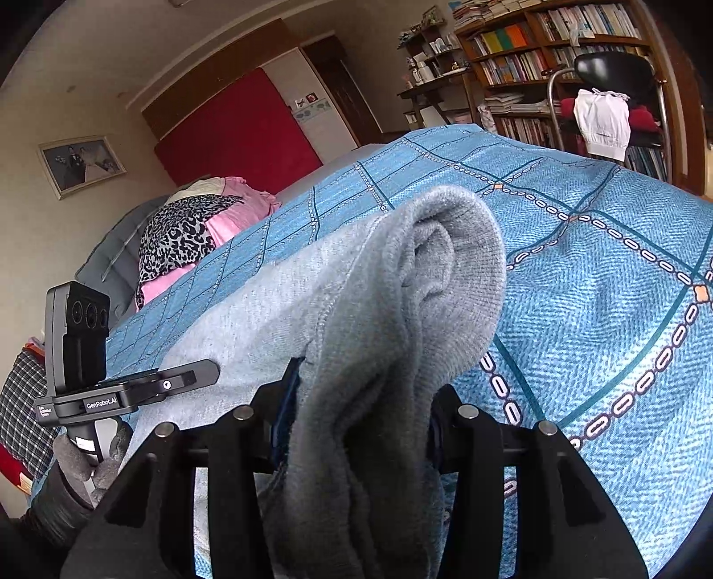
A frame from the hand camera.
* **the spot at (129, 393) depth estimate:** 12.2 centimetres
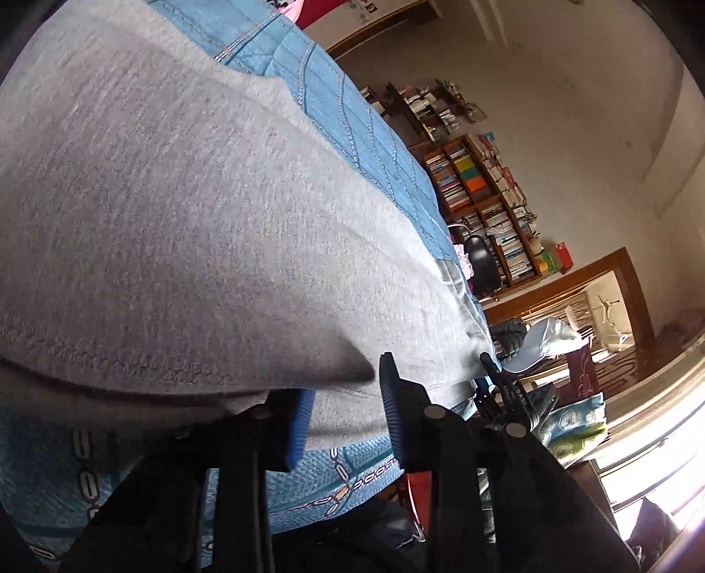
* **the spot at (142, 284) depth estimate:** 7.0 centimetres
